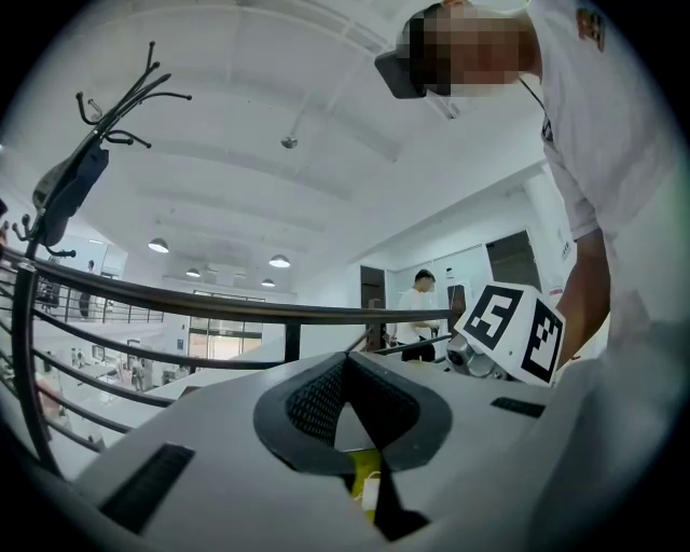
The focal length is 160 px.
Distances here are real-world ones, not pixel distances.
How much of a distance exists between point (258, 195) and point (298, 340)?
4.810 metres

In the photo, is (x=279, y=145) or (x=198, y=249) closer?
(x=279, y=145)

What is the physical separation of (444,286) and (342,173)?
4077mm

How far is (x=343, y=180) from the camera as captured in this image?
3802mm

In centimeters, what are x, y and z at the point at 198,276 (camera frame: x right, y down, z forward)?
(-658.9, 2.5, 584.1)

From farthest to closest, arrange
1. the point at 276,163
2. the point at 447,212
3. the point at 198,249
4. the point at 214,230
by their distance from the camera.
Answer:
the point at 198,249
the point at 214,230
the point at 276,163
the point at 447,212

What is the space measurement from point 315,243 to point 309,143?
3.932 meters

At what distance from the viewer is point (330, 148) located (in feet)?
9.480

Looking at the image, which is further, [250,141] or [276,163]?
[276,163]

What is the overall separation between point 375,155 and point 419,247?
10.139ft

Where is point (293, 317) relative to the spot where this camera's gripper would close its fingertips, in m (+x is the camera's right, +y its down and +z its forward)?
(-0.223, 0.116, 0.528)

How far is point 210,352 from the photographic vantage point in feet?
22.956

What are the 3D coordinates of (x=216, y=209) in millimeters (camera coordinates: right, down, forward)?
(-4170, -2129, 4205)

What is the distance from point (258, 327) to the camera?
8.430m

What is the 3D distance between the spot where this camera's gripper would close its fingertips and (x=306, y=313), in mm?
589

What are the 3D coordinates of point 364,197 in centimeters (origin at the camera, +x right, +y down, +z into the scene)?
(47.0, -199.0, 390.1)

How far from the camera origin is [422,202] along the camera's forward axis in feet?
8.216

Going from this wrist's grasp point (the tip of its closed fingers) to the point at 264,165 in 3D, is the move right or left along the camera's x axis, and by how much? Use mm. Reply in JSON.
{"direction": "left", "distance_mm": 1931}

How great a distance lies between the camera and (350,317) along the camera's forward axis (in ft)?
2.511

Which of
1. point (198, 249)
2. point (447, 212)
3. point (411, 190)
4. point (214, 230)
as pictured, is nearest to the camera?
point (447, 212)

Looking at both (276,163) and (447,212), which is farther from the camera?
(276,163)

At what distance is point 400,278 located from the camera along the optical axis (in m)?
5.638

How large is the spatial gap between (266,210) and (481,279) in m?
6.419

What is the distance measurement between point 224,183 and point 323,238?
3564 millimetres

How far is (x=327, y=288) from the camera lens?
18.100 ft

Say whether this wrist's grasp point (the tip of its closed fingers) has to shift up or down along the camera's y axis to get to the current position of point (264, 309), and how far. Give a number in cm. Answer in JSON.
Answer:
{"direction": "down", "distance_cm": 7.6}

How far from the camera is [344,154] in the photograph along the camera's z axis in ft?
10.015
